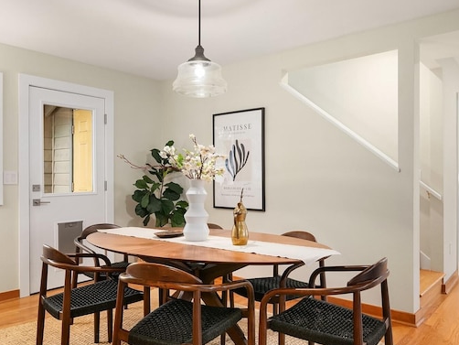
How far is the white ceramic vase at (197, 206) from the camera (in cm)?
245.3
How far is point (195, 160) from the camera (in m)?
2.342
